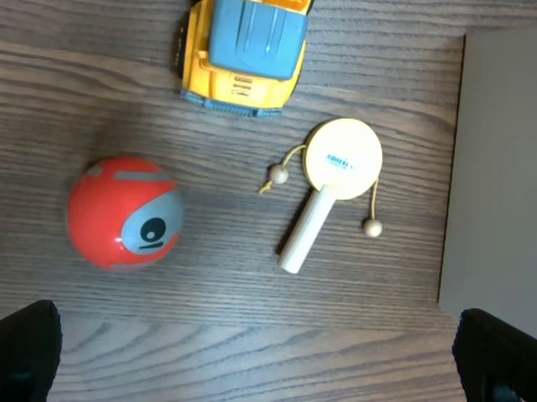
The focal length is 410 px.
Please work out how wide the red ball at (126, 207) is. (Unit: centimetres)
5 centimetres
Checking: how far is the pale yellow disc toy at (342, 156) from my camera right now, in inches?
10 inches
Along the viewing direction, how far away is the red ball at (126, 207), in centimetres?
19 centimetres
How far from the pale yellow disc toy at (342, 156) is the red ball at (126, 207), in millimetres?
130 millimetres
